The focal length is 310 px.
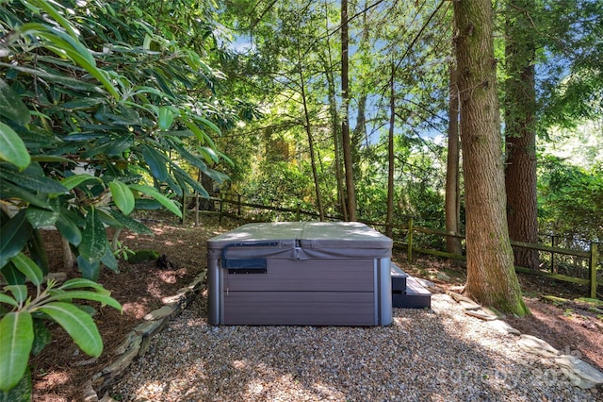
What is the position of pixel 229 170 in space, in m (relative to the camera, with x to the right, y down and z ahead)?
(-2.22, -0.94, 9.45)

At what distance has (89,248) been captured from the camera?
0.84m

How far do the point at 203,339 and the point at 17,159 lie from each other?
2.31m

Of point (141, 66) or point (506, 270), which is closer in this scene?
point (141, 66)

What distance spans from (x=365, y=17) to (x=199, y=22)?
3061 mm

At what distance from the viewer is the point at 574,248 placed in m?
5.62

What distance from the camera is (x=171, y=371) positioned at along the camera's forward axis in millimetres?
2059

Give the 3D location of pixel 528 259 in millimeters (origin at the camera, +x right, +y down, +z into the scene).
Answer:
(4224, 1080, 5723)

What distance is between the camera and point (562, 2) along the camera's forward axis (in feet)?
13.6

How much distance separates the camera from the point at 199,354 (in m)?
2.29

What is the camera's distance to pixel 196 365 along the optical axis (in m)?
2.14

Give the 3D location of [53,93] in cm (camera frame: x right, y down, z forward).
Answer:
(-105, -45, 129)

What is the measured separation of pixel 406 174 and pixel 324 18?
3.89 m

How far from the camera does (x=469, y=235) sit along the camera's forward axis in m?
3.55

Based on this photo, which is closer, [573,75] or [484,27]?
[484,27]

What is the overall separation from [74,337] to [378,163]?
7.46m

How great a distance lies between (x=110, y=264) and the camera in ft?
3.07

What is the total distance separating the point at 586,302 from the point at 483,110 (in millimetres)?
3002

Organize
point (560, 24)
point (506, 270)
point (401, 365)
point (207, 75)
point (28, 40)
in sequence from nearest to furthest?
point (28, 40) < point (401, 365) < point (207, 75) < point (506, 270) < point (560, 24)

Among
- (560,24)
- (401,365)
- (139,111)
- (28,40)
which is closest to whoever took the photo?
(28,40)

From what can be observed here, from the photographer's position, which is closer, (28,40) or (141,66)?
(28,40)

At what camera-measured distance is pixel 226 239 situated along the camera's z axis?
2.87m

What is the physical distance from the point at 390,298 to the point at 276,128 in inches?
215
